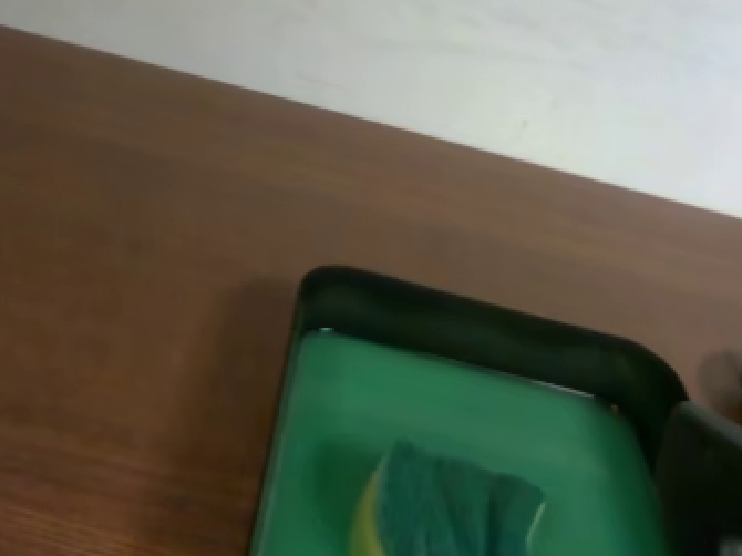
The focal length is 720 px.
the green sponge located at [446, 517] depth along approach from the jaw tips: 4.3 inches
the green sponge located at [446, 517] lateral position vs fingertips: 1.9 inches right
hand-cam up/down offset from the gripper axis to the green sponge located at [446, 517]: 5.7 inches down
